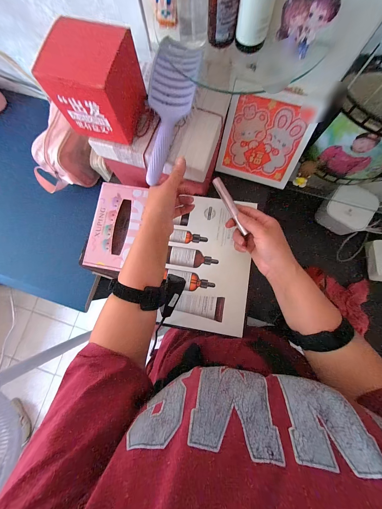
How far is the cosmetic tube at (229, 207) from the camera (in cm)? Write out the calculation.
Edge pixels: (214, 178), (247, 235)
Physical size parallel to the image plane: about 11.6 cm
Apparent size = sqrt((247 - 214)^2 + (235 - 178)^2) = 66 px
Focal length: about 200 px
Depth = focal length * physical size / apparent size = 200 * 11.6 / 66 = 35.2 cm
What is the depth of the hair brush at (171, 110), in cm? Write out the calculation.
Edge pixels: (179, 41), (150, 186)
Physical size parallel to the image plane: about 24.0 cm
Apparent size = sqrt((179 - 150)^2 + (186 - 41)^2) = 148 px
Depth = focal length * physical size / apparent size = 200 * 24.0 / 148 = 32.4 cm
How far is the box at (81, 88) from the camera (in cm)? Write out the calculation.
Edge pixels: (89, 21), (89, 137)
Physical size parallel to the image plane: about 17.2 cm
Apparent size = 137 - 21 = 116 px
Depth = focal length * physical size / apparent size = 200 * 17.2 / 116 = 29.7 cm
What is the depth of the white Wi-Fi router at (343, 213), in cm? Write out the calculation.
Edge pixels: (361, 187), (333, 232)
Physical size parallel to the image plane: about 15.0 cm
Apparent size = sqrt((361 - 333)^2 + (232 - 187)^2) = 53 px
Depth = focal length * physical size / apparent size = 200 * 15.0 / 53 = 56.6 cm
